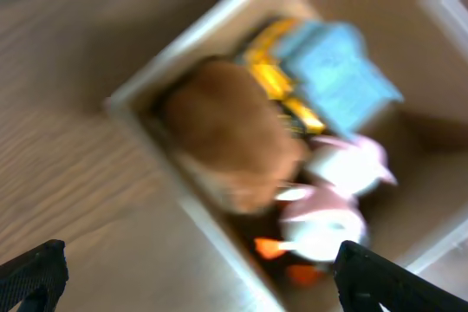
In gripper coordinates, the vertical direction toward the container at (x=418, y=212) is down.
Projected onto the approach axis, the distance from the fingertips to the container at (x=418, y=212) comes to 0.098 m.
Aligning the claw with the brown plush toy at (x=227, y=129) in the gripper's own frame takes 0.021 m right and 0.009 m up.
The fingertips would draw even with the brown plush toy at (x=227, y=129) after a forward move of 0.098 m.
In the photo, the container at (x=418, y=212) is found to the right of the gripper.
